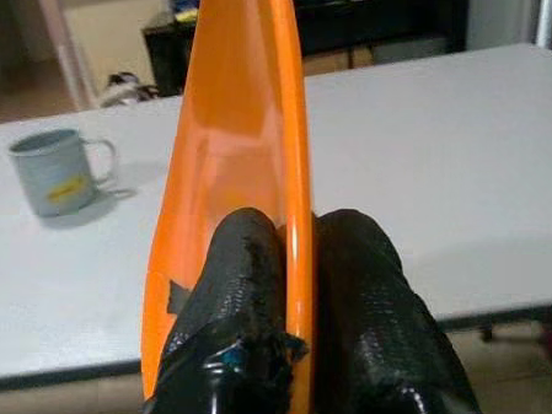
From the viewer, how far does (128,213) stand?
510mm

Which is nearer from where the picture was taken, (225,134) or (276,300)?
(276,300)

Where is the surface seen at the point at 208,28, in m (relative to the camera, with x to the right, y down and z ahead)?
(-0.021, -0.056, 0.153)

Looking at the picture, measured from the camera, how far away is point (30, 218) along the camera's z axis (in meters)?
0.531

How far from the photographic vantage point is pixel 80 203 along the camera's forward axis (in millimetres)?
529

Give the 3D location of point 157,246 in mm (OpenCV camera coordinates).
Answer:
(-54, 18, 225)

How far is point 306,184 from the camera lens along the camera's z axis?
0.239ft

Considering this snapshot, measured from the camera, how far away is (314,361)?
66mm

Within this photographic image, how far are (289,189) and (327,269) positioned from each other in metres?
0.013

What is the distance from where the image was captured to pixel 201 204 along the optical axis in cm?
19.2

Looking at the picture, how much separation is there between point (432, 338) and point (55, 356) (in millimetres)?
333

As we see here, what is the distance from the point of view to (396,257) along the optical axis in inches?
3.18

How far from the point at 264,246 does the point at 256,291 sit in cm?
1.1

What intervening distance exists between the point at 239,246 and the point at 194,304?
1.2 centimetres

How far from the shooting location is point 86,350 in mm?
338

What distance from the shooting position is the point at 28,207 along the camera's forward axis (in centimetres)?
55.7

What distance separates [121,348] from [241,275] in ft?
0.983

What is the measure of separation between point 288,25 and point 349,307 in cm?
4.2

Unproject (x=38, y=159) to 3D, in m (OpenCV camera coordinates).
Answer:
(-0.241, -0.048, 0.491)
